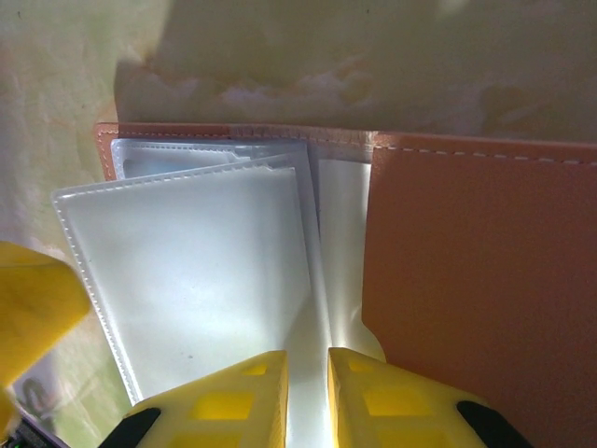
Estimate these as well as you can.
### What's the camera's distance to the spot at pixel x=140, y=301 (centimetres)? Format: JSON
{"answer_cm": 9.7}

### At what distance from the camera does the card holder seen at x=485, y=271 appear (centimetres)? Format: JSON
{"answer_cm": 6.8}

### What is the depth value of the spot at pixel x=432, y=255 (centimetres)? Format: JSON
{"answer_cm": 7.2}

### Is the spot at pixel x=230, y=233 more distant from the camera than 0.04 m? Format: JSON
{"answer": true}

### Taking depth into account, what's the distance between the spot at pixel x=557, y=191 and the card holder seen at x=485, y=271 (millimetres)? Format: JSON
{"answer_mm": 18}

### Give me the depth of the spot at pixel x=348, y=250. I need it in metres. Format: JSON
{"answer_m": 0.084}

